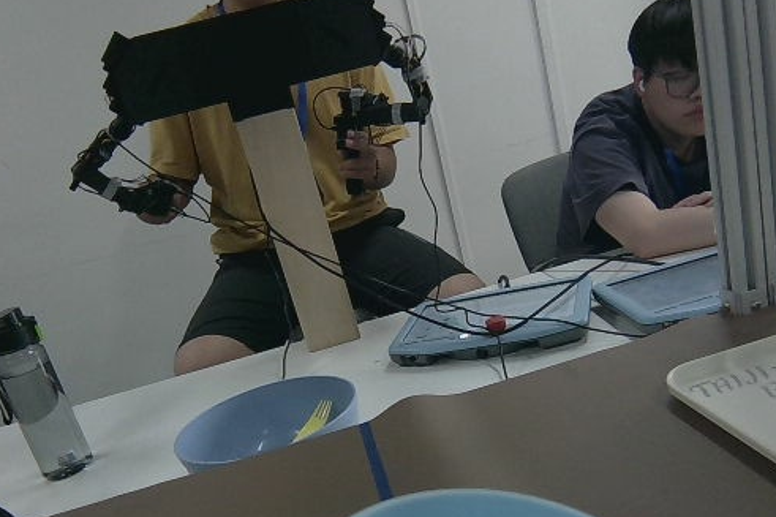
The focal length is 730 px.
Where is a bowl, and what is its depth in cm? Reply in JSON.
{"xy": [258, 421], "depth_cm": 84.7}
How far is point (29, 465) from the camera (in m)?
1.08
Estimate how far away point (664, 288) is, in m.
1.05
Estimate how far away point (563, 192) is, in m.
1.67
